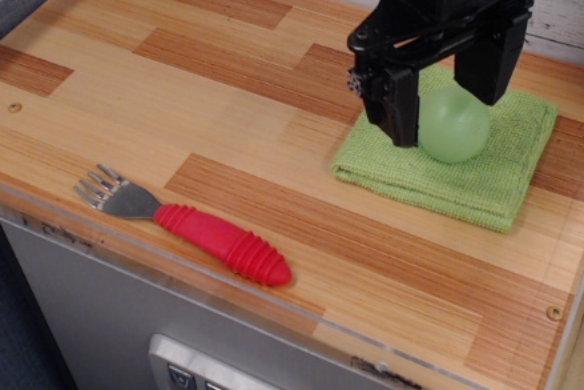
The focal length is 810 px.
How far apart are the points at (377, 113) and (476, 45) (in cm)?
5.9
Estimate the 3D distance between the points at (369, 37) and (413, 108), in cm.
4.3
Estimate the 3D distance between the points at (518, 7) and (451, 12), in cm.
4.8
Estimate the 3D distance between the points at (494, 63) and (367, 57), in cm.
7.8
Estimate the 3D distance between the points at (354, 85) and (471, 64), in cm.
8.0
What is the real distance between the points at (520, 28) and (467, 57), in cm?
3.6
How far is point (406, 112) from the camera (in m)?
0.356
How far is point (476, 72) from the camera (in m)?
0.397
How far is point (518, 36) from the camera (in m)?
0.372
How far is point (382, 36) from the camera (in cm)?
33.3
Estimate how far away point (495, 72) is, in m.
0.384
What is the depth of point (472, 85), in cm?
40.4
